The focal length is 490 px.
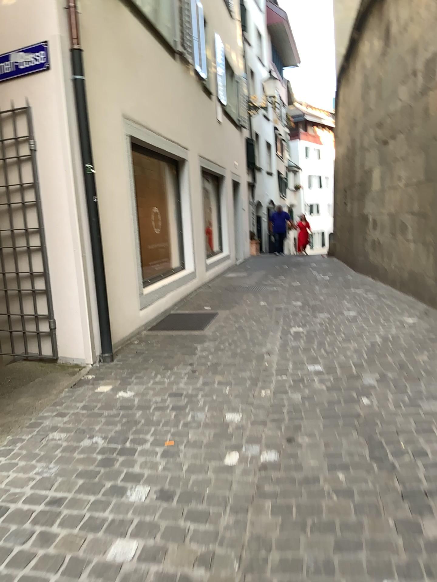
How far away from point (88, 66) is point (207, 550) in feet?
12.1

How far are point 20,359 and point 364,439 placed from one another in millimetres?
3199

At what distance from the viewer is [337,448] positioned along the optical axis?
2.46 meters

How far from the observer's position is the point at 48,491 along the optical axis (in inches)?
86.1

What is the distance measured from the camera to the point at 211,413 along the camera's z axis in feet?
9.82

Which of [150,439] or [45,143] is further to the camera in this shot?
[45,143]

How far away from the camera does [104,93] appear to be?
4.53m

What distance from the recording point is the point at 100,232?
4168mm

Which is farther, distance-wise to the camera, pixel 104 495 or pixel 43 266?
pixel 43 266

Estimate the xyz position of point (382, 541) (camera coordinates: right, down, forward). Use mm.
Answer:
(600, 935, 1767)

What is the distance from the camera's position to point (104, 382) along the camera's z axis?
366 cm

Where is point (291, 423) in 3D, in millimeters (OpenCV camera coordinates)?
(425, 797, 2795)

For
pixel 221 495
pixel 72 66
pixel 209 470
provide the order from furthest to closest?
pixel 72 66 → pixel 209 470 → pixel 221 495

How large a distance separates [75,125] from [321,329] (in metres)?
2.89

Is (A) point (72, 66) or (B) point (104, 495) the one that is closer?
(B) point (104, 495)

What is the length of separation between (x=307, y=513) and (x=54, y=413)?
5.84 feet

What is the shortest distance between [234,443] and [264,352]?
65.5 inches

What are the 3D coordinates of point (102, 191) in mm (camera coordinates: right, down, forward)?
(-1036, -844, 4367)

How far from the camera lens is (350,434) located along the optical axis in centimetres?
259

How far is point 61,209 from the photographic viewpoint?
3947 mm

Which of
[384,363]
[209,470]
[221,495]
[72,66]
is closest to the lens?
[221,495]

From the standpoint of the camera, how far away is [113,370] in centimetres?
395

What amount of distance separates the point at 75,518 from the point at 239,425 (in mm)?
1096
